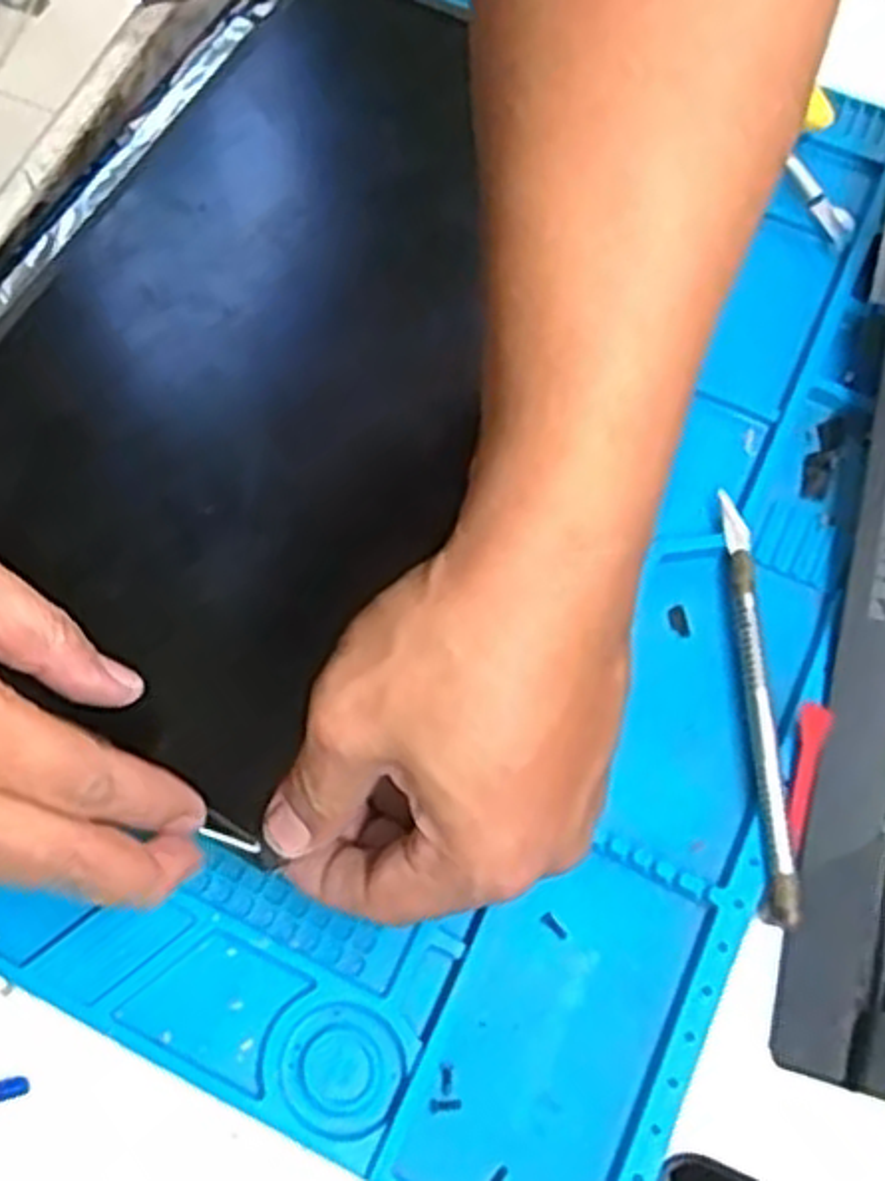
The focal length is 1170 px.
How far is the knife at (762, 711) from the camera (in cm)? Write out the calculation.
Opposite edges: (736, 506), (785, 928)
True size parallel to the image plane ≈ 14.3 cm
Apparent size = √((785 - 736)² + (928 - 506)²) = 425 px
Depth = focal length · true size / apparent size = 1170 · 14.3 / 425 = 39.4 cm
